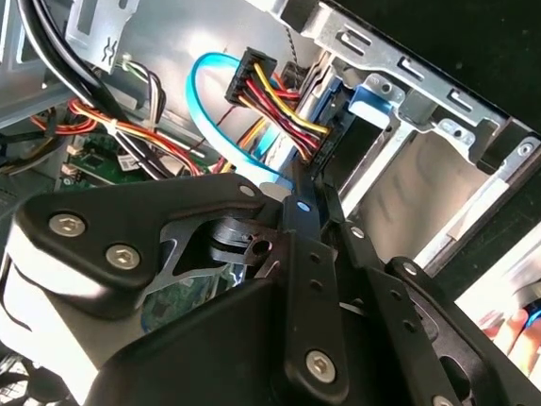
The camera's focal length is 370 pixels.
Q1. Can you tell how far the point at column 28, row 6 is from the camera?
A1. approximately 0.168 metres

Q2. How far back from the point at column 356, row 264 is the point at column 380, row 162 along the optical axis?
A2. approximately 0.054 metres

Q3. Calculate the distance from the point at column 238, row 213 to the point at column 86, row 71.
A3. approximately 0.149 metres

